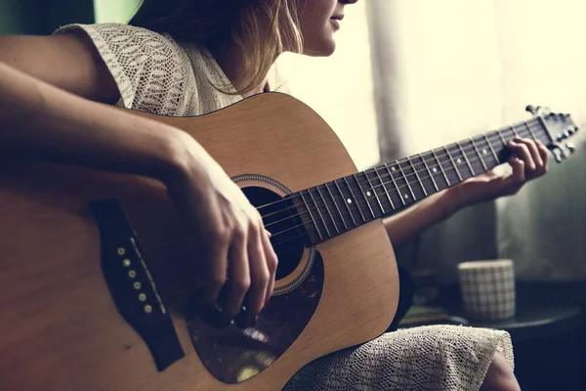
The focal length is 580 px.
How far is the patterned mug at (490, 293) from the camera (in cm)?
136.9
